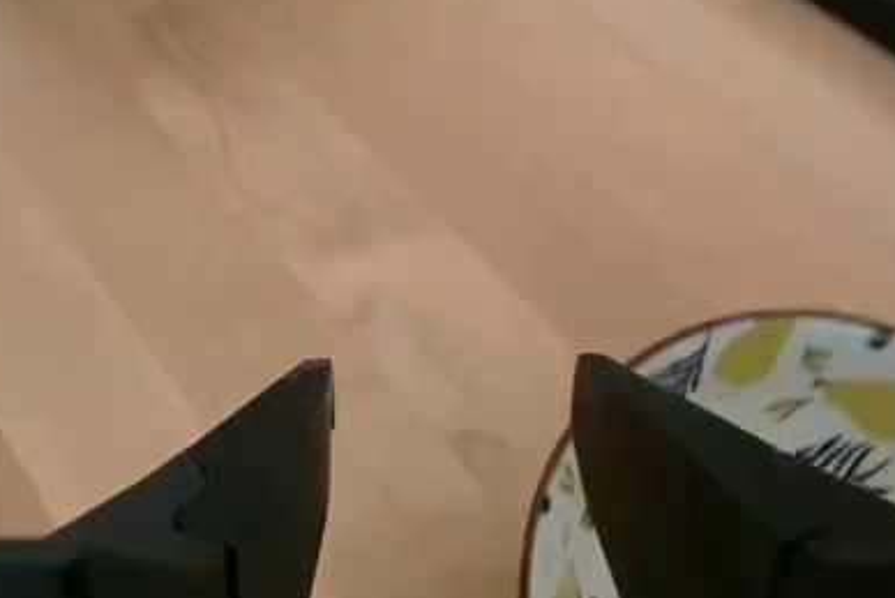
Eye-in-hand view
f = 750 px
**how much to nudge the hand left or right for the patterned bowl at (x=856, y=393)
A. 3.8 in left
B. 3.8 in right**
B

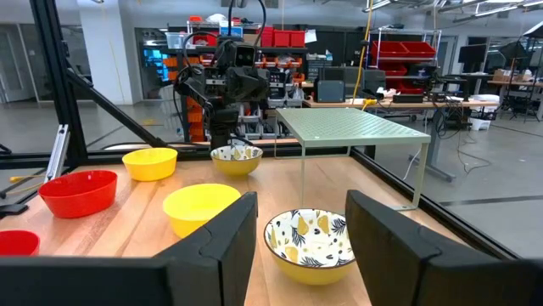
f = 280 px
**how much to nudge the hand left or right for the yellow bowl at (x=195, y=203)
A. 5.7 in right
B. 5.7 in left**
B

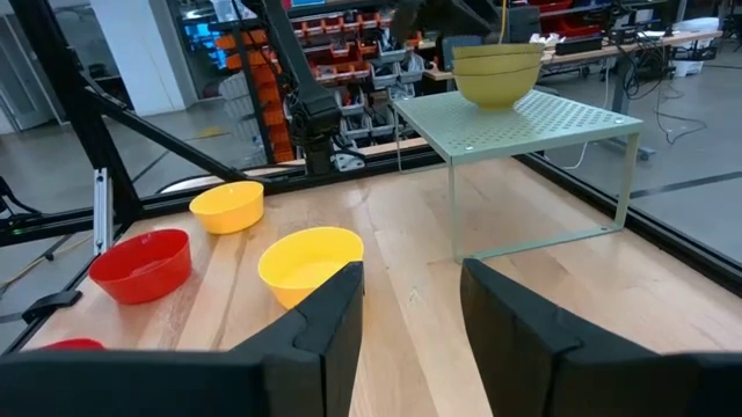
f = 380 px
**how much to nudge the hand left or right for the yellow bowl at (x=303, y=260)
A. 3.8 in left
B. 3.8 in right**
A

